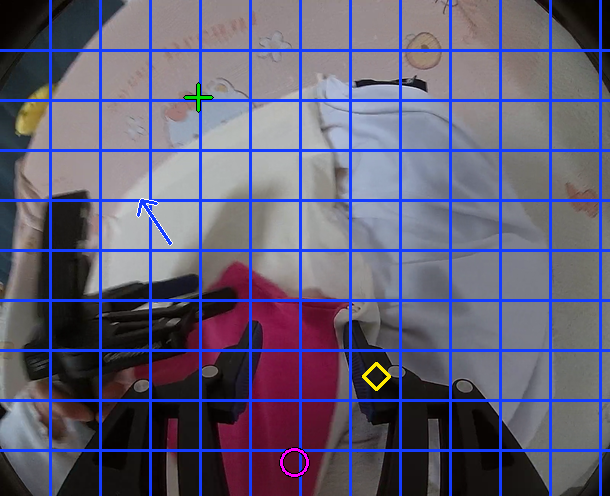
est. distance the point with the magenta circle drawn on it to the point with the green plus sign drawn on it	49.9 cm
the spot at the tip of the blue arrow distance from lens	32.9 cm
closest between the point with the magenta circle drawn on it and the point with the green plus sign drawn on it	The point with the magenta circle drawn on it
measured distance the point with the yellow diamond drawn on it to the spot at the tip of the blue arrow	42.7 cm
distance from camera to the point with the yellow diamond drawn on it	7.2 cm
